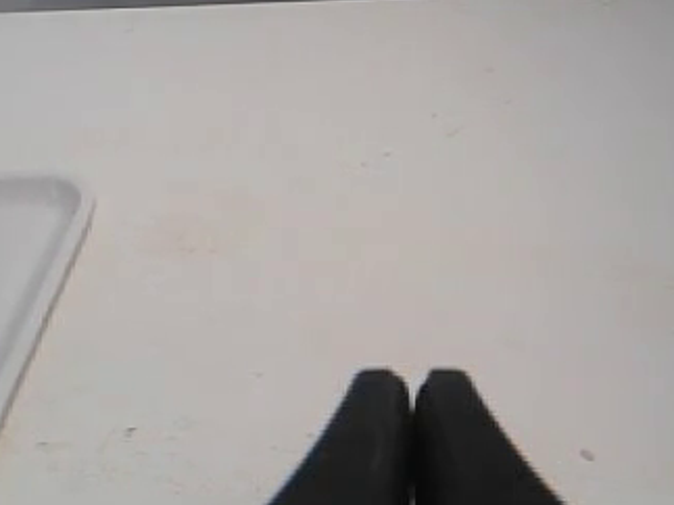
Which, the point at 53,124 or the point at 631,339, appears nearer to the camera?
the point at 631,339

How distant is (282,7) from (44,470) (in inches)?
16.41

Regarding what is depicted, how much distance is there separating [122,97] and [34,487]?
0.293 m

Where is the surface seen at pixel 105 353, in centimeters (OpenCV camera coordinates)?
(-9.1, 4.0, 41.2)

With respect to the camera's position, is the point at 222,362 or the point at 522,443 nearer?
the point at 522,443

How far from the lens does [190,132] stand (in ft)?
1.830

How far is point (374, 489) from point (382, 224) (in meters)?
0.388

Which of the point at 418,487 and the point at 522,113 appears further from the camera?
the point at 522,113

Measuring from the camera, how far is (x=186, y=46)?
2.134 ft

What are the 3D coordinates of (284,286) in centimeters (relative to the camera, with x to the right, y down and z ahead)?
(-2.2, 1.5, 44.1)

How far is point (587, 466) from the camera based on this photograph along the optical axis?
0.348 m

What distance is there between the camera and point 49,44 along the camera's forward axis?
664 mm

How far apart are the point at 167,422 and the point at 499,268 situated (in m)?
0.156

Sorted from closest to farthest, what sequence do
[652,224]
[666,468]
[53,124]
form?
[666,468] < [652,224] < [53,124]

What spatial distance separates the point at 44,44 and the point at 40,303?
285mm

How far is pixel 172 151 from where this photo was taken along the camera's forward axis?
0.542 m

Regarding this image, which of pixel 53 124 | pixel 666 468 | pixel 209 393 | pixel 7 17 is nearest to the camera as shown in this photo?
pixel 666 468

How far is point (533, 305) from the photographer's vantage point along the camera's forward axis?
42.1cm

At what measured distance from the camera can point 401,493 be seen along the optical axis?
9.5 centimetres

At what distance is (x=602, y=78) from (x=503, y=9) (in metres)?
0.117

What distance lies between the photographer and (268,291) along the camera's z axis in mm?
439

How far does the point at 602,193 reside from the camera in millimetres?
487

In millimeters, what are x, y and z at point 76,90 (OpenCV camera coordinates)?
(-151, -94, 608)
